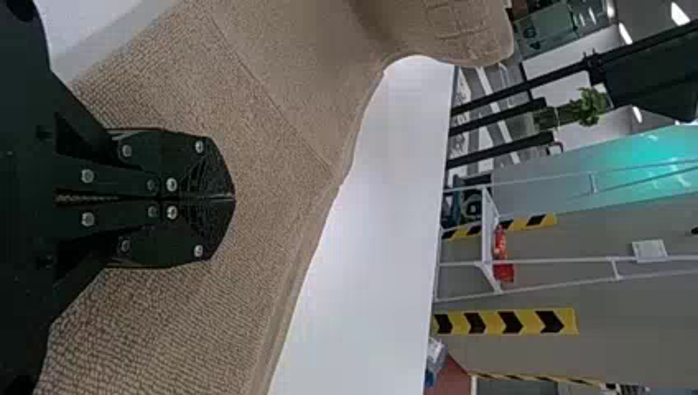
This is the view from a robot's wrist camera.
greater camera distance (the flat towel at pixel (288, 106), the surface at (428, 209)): The surface at (428, 209)
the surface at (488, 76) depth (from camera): 6092 millimetres
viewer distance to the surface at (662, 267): 1652 millimetres
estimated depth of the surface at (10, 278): 99 millimetres
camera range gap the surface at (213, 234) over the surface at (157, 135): 27 millimetres
